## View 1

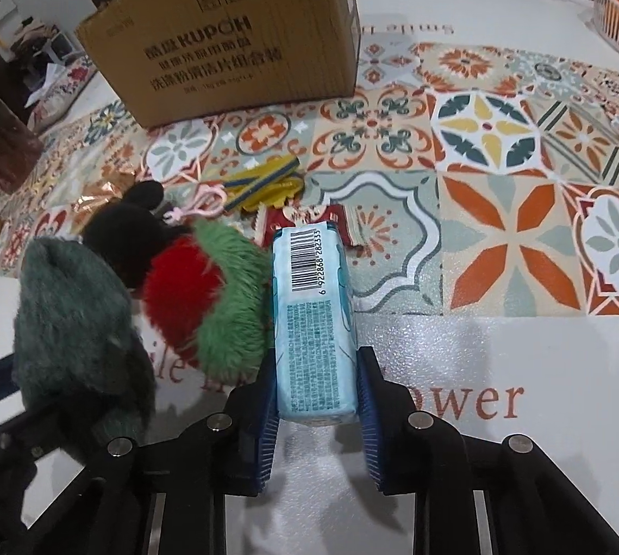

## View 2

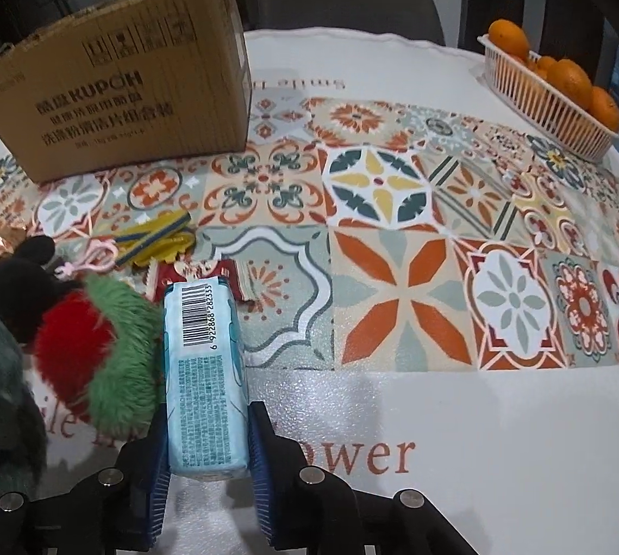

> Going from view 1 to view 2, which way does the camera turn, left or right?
right
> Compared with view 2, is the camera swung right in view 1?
no
